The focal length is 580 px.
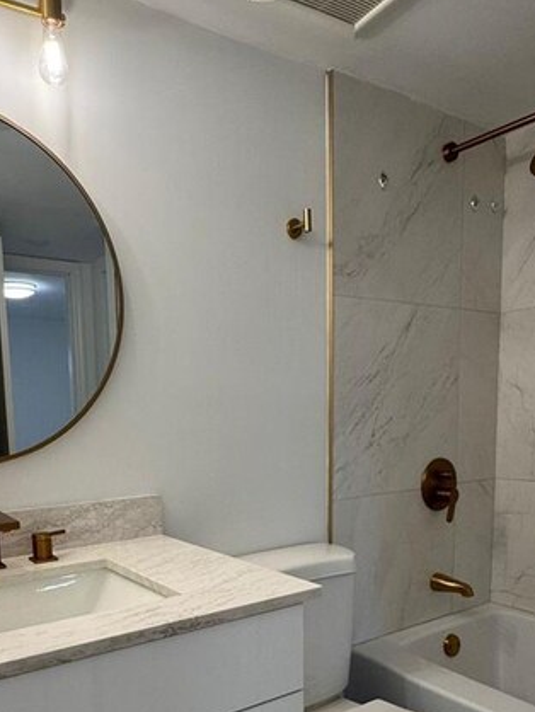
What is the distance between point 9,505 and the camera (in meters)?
1.16

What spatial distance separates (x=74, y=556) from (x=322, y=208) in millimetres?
1197

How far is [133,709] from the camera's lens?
0.73 meters

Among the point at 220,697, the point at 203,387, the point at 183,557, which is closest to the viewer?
the point at 220,697

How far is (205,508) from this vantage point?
4.87 feet

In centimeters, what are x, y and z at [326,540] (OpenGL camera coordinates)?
(17, -57, -172)

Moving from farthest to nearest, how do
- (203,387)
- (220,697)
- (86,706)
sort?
(203,387) → (220,697) → (86,706)

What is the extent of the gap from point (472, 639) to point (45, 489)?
1.60 m

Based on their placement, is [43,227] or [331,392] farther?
[331,392]

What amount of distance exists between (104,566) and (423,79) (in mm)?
1657

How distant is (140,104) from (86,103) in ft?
0.46

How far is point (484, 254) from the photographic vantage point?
2296 millimetres

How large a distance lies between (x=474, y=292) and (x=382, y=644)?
4.09ft

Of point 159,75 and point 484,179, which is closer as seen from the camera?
point 159,75

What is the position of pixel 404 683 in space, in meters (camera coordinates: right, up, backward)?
(0.39, -0.93, -1.54)

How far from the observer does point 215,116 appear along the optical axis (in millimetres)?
1634

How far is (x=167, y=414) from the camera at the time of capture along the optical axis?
1.44 metres

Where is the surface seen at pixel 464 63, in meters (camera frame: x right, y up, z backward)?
(0.51, 0.75, -1.93)

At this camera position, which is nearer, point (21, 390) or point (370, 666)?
point (21, 390)

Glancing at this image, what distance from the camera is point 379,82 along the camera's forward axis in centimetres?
199

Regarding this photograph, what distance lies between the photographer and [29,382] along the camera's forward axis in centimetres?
122

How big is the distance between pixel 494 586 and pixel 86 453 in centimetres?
170

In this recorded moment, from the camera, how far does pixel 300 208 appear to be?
5.83ft
